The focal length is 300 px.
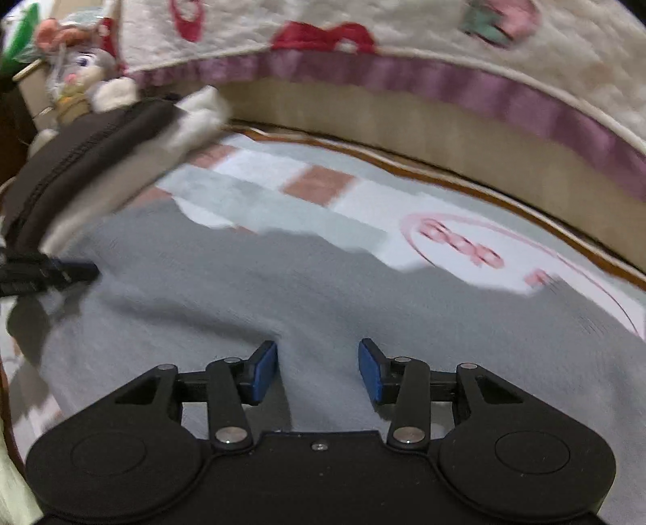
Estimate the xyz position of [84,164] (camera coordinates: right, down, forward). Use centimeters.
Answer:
(-31.9, -16.0, 29.4)

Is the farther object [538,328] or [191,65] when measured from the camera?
[191,65]

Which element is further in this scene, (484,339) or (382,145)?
(382,145)

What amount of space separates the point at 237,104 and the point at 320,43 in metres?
0.23

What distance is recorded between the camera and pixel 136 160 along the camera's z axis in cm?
35.7

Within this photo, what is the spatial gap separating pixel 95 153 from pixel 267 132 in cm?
27.9

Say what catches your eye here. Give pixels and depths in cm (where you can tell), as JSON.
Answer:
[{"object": "purple ruffle", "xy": [402, 74], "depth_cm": 25.6}, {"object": "plush toy", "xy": [81, 68]}]

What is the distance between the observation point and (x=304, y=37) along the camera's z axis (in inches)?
10.68

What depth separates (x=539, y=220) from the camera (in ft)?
0.85

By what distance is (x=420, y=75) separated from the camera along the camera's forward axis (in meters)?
0.24

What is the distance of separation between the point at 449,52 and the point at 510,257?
0.684 ft

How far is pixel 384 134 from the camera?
1.102 ft

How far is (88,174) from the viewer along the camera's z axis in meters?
0.30

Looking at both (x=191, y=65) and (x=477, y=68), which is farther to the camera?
(x=191, y=65)

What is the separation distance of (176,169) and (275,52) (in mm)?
234

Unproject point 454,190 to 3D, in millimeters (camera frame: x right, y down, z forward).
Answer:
(155, -104, 306)

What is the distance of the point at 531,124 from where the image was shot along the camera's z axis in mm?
202

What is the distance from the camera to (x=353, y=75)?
288mm
